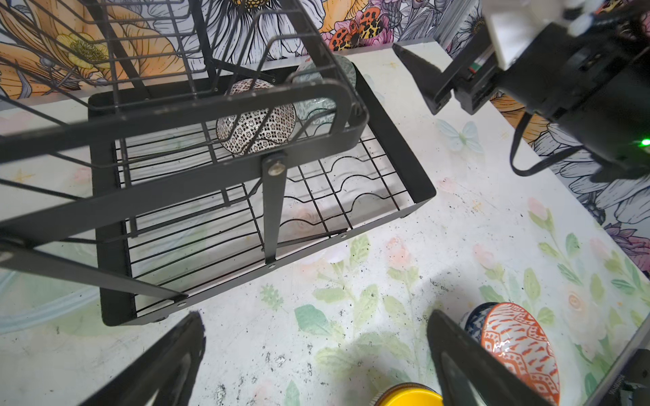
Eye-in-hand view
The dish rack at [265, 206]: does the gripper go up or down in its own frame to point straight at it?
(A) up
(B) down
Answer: A
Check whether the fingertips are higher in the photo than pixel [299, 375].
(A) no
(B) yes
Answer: B
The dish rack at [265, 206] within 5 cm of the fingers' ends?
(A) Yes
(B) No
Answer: B
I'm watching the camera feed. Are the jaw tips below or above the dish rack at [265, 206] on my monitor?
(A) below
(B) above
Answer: A
